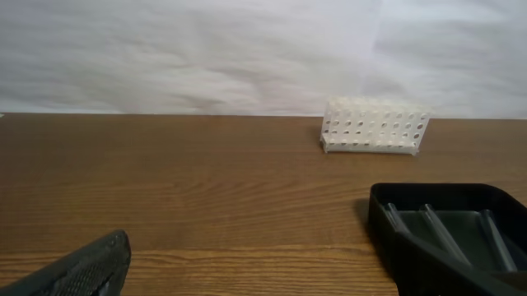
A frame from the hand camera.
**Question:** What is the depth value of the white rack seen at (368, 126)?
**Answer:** ~47.3cm

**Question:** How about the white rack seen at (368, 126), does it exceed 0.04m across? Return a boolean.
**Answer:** True

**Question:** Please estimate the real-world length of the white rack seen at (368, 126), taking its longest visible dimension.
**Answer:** ~17.8cm

